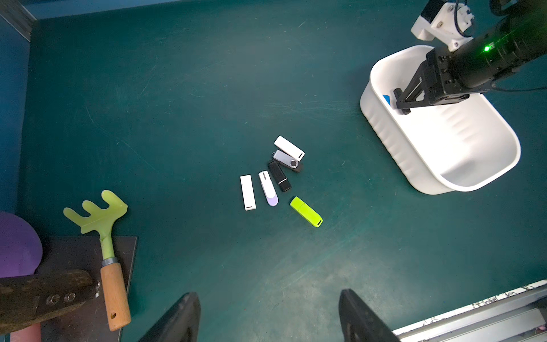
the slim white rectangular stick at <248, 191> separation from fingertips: 22.6 centimetres
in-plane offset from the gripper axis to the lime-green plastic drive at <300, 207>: 4.9 centimetres right, 9.4 centimetres down
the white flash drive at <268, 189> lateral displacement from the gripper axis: 0.4 centimetres left
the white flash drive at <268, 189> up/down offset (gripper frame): 7.1 centimetres down
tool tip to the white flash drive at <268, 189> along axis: 21.1 centimetres
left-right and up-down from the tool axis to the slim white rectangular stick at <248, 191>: 3.8 centimetres left, 7.4 centimetres down
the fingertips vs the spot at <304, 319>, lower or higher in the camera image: higher
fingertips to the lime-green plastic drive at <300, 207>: 22.4 centimetres
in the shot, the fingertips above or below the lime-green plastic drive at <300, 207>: below
